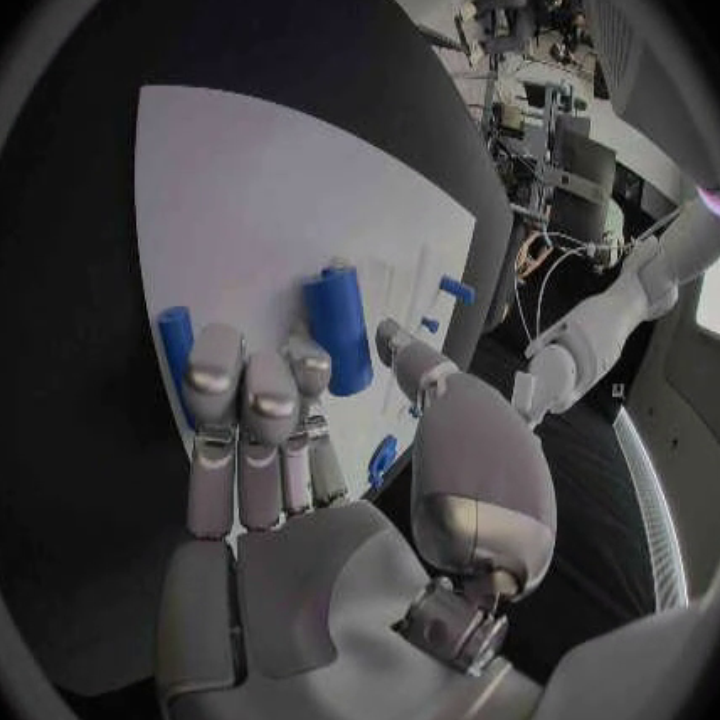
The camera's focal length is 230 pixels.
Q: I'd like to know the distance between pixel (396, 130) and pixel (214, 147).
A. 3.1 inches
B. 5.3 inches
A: B. 5.3 inches
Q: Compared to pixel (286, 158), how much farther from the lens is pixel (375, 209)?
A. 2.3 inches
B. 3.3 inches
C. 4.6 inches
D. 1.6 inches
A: A. 2.3 inches
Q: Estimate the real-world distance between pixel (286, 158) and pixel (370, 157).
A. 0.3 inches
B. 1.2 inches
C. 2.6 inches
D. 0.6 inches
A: C. 2.6 inches
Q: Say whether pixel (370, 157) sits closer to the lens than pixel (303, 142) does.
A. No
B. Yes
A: A. No
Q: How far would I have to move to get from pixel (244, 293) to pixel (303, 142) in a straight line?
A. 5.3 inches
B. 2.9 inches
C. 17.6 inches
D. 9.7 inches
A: B. 2.9 inches
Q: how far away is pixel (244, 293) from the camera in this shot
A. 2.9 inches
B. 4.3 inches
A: B. 4.3 inches
